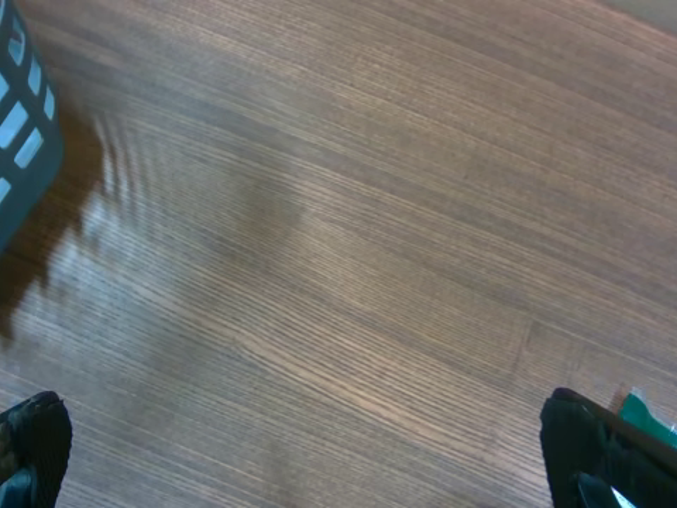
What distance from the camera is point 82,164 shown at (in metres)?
0.28

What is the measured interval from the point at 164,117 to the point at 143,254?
0.10m

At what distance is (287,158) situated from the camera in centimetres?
30.9

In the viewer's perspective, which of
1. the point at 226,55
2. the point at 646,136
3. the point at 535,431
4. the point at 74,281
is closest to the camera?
the point at 74,281

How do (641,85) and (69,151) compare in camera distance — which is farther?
(641,85)

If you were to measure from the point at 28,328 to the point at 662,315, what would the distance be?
1.322 ft

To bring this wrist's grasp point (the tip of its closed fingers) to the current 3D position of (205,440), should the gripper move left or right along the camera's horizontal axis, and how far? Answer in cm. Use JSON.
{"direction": "left", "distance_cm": 6.7}

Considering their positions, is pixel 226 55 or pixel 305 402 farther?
pixel 226 55

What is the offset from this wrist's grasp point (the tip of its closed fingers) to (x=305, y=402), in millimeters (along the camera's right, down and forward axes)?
(-12, 53, 170)

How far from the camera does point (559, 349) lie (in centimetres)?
30.2

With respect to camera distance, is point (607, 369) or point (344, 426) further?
point (607, 369)

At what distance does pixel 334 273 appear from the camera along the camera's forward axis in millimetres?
291

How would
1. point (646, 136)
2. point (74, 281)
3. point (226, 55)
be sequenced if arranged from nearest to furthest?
point (74, 281) → point (226, 55) → point (646, 136)

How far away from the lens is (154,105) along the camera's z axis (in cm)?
30.4

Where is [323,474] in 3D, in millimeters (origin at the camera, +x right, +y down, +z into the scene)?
(-9, 124, 256)

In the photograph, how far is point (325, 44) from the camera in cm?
34.1

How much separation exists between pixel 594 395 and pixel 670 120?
0.23 m

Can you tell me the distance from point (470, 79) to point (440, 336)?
7.73 inches

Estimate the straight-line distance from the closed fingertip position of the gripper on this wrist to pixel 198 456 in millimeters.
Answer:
186

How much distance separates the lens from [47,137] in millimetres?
242

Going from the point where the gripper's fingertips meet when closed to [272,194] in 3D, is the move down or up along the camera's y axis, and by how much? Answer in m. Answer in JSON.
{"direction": "up", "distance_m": 0.073}

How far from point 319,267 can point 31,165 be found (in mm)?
173

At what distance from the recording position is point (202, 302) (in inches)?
10.70

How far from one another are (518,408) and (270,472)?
0.15 m

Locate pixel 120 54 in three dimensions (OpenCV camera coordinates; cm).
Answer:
(-15.3, -14.1, 31.1)

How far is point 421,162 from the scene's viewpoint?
0.33 m

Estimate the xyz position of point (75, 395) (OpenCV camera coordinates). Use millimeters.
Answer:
(-148, 80, 246)
